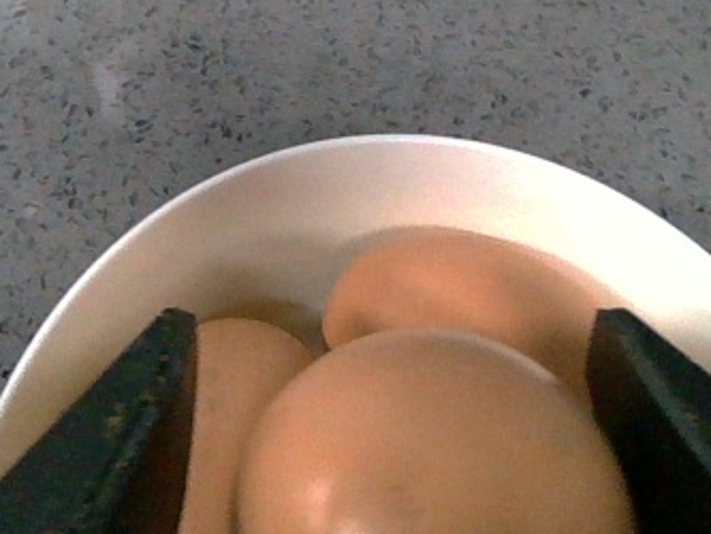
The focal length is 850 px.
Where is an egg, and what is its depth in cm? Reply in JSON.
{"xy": [432, 496], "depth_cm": 7.0}
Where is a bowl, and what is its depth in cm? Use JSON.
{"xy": [261, 238], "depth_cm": 13.1}
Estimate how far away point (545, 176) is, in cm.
13.0
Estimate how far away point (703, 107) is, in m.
0.199
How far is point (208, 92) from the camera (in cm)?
19.3
